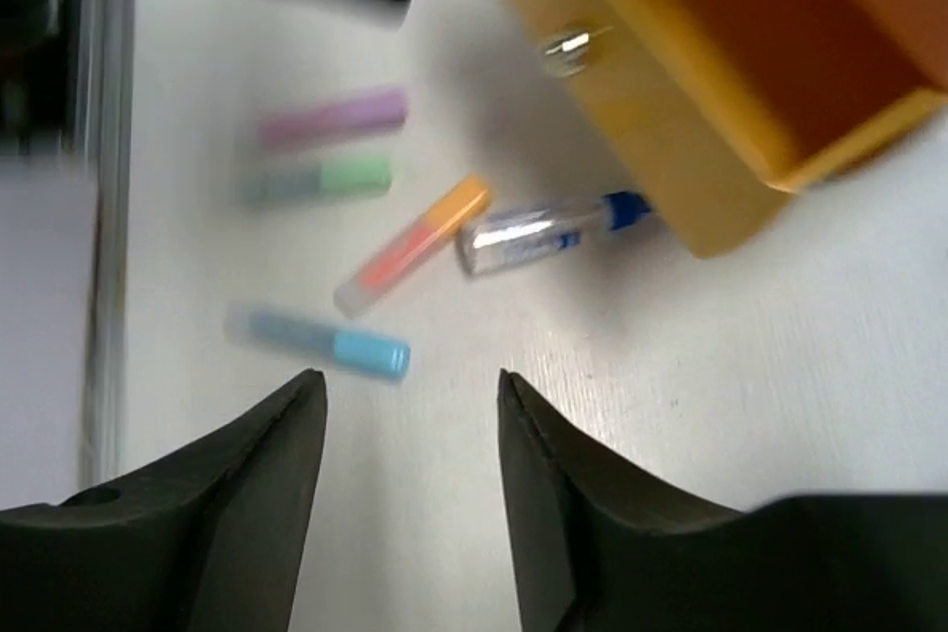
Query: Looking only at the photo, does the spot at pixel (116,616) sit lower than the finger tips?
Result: Yes.
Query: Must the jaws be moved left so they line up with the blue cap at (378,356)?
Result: Yes.
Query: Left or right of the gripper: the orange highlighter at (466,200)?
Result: Right.
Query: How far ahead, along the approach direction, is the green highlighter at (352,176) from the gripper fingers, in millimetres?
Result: ~242 millimetres.
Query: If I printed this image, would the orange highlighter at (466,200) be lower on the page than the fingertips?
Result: No.
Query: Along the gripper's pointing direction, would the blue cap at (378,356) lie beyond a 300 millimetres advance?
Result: No.
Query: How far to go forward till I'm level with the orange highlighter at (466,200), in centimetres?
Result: ~22.4 centimetres.
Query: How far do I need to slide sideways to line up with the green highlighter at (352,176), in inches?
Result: 2.0 inches to the left.
